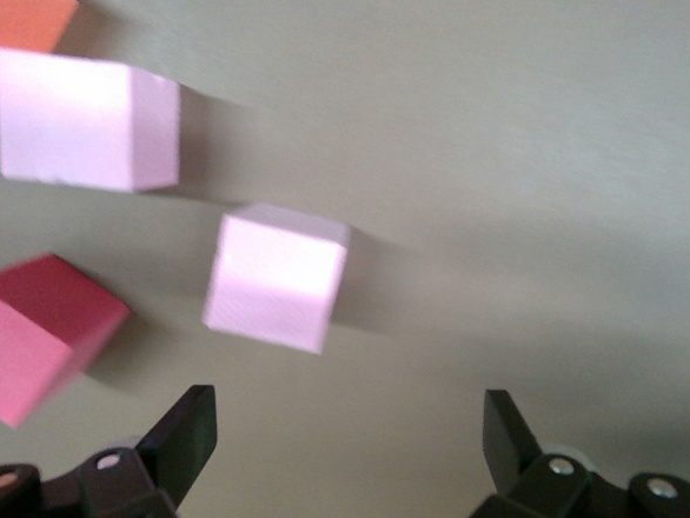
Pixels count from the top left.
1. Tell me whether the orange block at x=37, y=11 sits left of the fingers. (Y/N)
Y
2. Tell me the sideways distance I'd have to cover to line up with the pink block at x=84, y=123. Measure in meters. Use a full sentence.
The side-to-side move that centers the gripper on the pink block at x=84, y=123 is 0.131m to the left.
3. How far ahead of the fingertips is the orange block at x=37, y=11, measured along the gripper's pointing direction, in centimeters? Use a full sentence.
Counting only the direction the gripper points, the orange block at x=37, y=11 is ahead of the jaw tips by 9.3cm.
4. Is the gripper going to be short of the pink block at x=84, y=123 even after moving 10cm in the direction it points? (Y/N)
N
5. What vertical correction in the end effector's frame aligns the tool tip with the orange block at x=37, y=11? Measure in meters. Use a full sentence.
The TCP, moving up or down in the tool frame to center on the orange block at x=37, y=11, needs to go 0.177m up.
